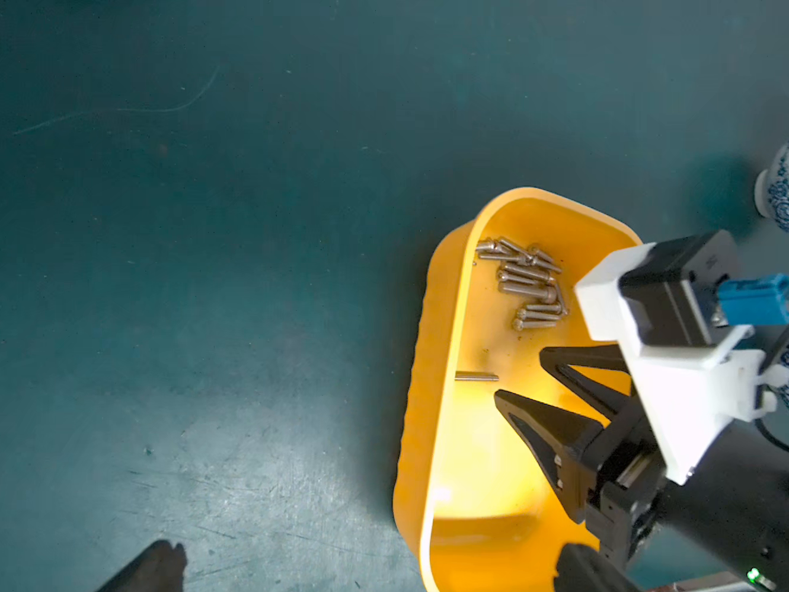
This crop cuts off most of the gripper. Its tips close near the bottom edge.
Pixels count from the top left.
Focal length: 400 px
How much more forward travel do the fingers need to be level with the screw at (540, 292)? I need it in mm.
approximately 228 mm
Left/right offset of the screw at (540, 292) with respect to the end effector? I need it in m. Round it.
0.13 m right
